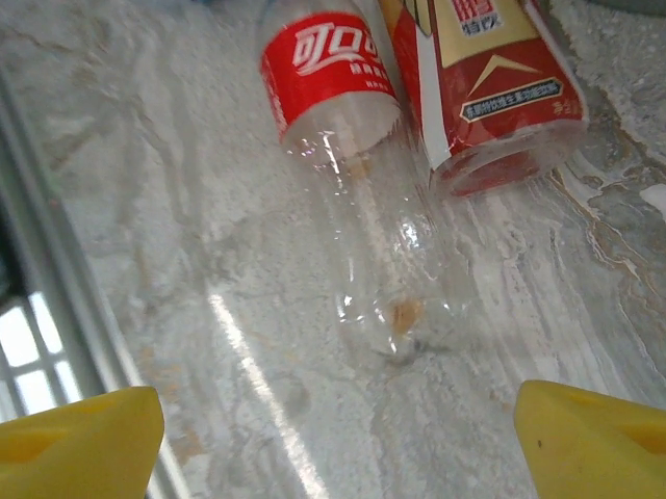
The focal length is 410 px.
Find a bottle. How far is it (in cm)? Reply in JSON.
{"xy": [343, 125], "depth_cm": 19.3}
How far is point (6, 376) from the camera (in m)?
0.263
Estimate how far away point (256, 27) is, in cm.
26.6
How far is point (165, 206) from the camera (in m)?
0.258
